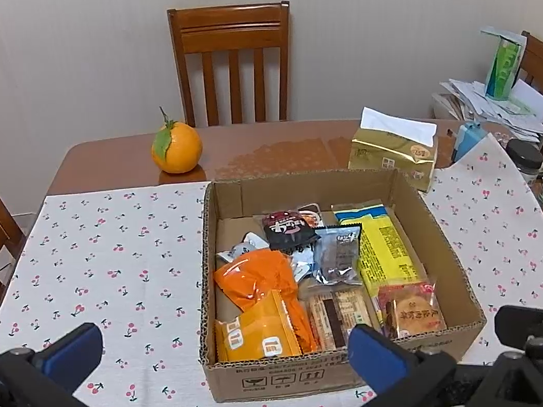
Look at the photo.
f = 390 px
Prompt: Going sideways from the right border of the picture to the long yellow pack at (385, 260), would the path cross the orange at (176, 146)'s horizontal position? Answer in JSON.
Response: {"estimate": "no"}

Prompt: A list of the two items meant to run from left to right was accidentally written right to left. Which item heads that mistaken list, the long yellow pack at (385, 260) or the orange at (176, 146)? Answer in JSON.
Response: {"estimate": "the long yellow pack"}

